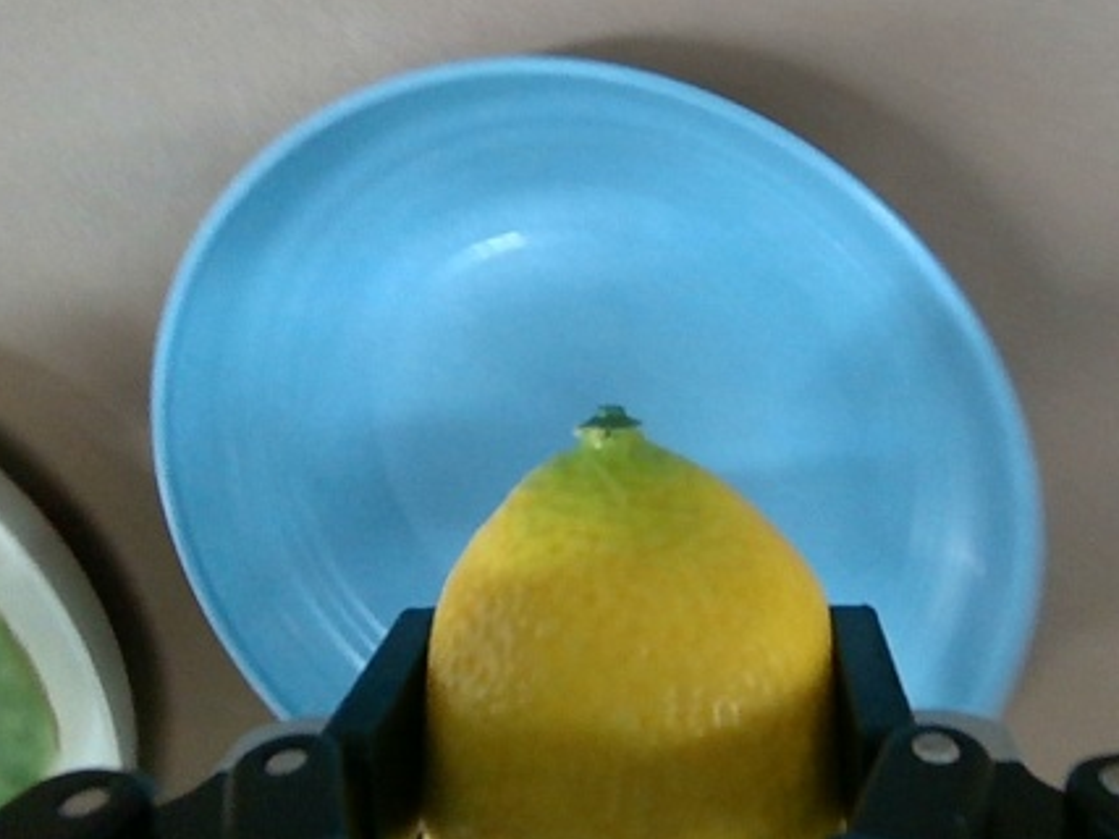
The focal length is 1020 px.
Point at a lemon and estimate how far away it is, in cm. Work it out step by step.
Pixel: (632, 654)
Opposite edges: (431, 654), (829, 654)
Size in the image = 829 − 431 = 398 px
Actual size ≈ 5.2 cm
Depth = focal length × actual size / size in the image = 1020 × 5.2 / 398 = 13.3 cm
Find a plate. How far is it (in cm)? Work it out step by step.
Pixel: (486, 247)
Opposite edges: (153, 387), (1010, 384)
Size in the image = √((1010 − 153)² + (387 − 384)²) = 857 px
Actual size ≈ 20.0 cm
Depth = focal length × actual size / size in the image = 1020 × 20.0 / 857 = 23.8 cm
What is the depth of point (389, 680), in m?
0.132
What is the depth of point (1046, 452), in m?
0.224
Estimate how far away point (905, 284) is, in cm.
20.6
